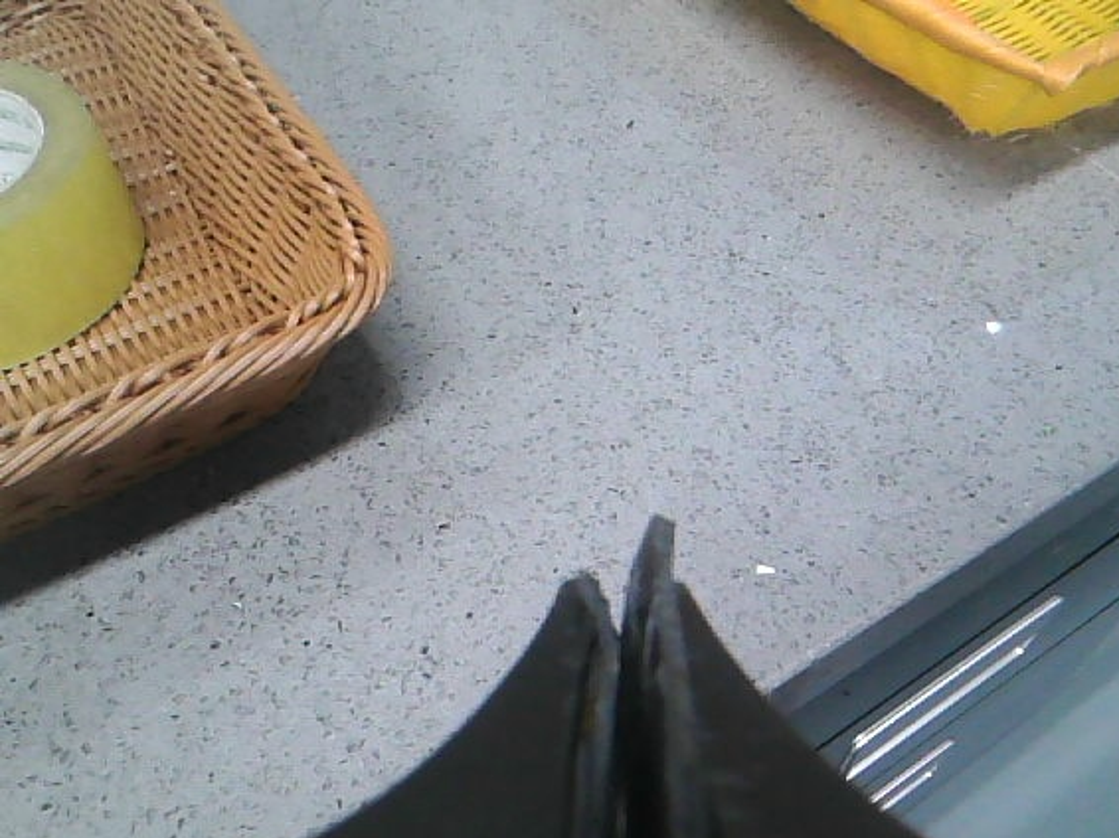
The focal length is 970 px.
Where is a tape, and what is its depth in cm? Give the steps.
Location: (72, 232)
Edge pixels: (72, 89), (72, 336)
Apparent size = 336 - 89 = 247 px
Physical size ≈ 8.4 cm
Distance = focal length × physical size / apparent size = 970 × 8.4 / 247 = 33.0 cm
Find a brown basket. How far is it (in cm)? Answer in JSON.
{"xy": [265, 265], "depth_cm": 34.1}
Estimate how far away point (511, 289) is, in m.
0.372
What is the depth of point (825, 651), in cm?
28.3
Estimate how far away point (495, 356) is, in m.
0.351
